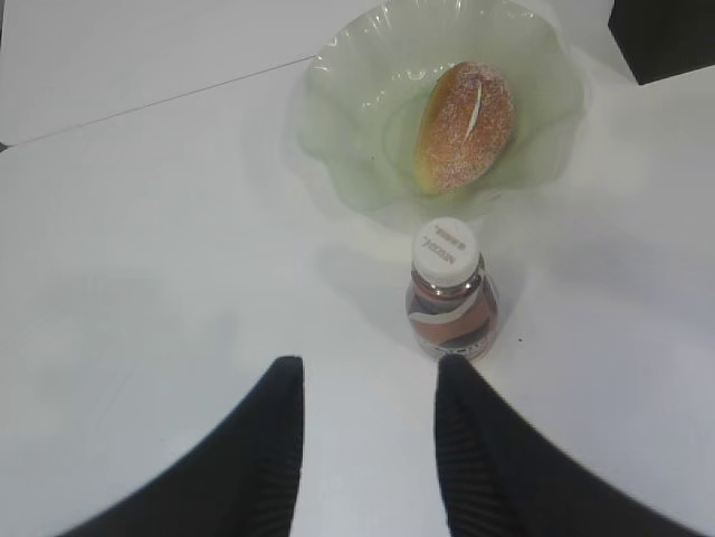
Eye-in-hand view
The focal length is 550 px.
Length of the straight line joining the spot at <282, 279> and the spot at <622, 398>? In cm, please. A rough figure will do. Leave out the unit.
26
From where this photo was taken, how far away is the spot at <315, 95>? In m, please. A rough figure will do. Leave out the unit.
0.46
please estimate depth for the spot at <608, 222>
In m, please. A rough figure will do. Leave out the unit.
0.42
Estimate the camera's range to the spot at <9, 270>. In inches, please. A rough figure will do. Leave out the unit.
20
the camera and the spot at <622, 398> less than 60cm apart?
Yes.
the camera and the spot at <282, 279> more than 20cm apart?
Yes.
